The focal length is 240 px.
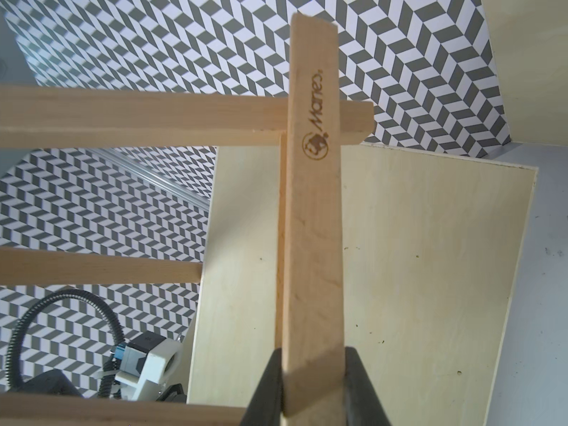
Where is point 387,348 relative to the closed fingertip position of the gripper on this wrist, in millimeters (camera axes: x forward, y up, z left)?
(116, -62, -85)

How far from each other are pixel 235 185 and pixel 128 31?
470mm

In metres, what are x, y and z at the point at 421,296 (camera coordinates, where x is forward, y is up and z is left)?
(0.205, -0.070, -0.123)

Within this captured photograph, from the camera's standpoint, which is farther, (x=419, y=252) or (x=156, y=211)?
(x=156, y=211)

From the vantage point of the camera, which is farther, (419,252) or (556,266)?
(556,266)

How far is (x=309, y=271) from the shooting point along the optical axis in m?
0.075

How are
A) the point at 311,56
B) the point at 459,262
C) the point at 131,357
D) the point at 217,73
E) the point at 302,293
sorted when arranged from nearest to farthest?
the point at 302,293 → the point at 311,56 → the point at 459,262 → the point at 131,357 → the point at 217,73

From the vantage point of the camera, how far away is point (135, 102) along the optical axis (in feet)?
0.311

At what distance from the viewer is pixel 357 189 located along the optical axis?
0.215 metres

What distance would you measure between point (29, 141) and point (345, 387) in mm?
143

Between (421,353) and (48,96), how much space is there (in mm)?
284

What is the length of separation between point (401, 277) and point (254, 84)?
0.429m

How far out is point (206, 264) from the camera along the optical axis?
22.1 cm

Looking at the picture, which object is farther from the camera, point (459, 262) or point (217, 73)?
point (217, 73)

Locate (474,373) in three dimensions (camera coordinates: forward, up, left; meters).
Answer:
(0.198, -0.133, -0.168)

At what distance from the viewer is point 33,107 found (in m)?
0.091

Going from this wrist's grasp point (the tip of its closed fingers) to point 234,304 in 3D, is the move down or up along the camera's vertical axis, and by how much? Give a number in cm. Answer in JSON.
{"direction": "down", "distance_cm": 2.4}

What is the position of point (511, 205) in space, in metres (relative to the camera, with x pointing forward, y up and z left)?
(0.186, 0.006, -0.186)

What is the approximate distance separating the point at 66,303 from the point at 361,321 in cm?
83.7

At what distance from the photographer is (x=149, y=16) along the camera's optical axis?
44.2 cm

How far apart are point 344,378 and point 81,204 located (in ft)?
3.153

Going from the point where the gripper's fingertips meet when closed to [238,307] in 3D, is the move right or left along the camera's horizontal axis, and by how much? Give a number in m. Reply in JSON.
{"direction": "left", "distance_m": 0.051}

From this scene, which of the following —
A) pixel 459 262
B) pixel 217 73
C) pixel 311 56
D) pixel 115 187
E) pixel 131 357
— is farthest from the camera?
pixel 115 187

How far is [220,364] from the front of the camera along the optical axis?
218 millimetres

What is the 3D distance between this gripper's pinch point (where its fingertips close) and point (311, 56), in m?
0.110

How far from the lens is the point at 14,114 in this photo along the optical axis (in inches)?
3.55

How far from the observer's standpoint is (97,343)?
2.267 feet
